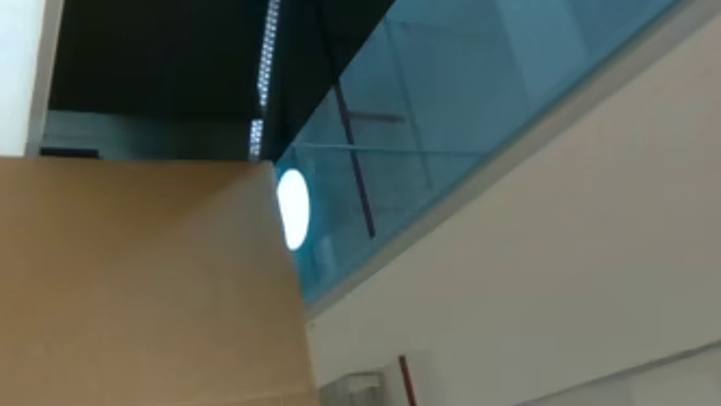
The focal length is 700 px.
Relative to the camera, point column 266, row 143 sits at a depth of 4.0 ft.
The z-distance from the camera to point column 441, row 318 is 6.9 ft.
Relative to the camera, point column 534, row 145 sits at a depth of 4.5 ft.
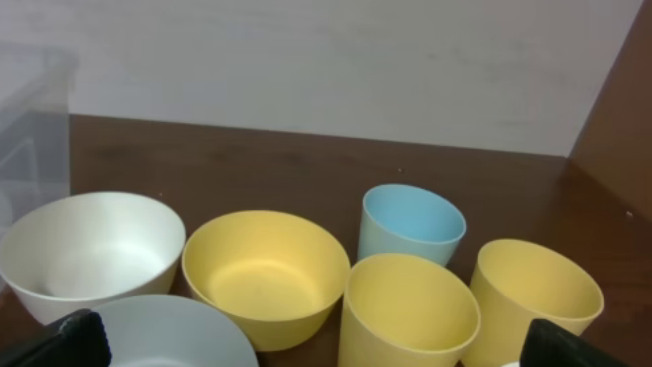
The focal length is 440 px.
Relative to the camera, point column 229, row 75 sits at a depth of 1.8 ft.
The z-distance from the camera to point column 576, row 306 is 0.9 ft.
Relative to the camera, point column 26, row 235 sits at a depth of 0.9 ft.
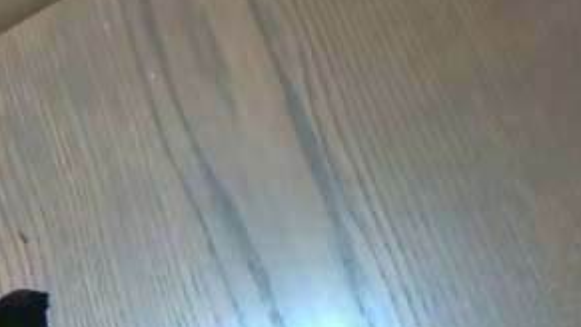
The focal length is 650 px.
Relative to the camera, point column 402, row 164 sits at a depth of 1.2 ft.
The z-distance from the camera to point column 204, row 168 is 1.3 ft.
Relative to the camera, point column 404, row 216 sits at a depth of 1.2 ft.
